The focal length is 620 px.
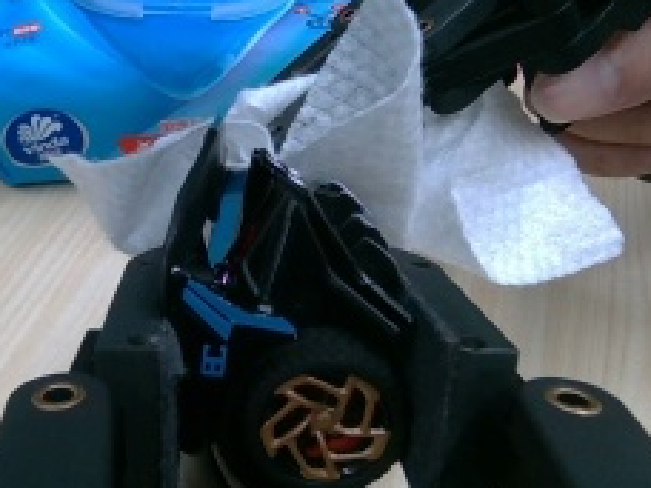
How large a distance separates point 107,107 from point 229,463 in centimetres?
20.0

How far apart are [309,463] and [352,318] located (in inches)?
0.76

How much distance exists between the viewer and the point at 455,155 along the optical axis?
0.492 ft

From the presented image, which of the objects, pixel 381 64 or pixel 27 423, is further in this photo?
pixel 381 64

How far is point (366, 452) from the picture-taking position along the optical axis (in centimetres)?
8.0

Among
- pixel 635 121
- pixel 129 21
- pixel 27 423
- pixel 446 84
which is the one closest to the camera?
pixel 27 423

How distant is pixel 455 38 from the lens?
0.134 meters

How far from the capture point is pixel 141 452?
0.070 m

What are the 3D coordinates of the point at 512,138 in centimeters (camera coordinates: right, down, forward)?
(4.3, -2.5, 15.6)

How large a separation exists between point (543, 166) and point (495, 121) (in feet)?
0.053

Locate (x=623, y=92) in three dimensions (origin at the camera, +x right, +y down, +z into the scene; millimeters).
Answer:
(65, -34, 151)

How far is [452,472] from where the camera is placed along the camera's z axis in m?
0.077

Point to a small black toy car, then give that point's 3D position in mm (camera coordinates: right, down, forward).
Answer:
(289, 341), at (-5, 12, 79)

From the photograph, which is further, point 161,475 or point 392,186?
point 392,186

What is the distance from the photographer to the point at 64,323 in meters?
0.229

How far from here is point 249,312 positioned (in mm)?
79

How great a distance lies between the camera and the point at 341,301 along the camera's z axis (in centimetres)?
8.2

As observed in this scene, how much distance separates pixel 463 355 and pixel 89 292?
0.655 feet
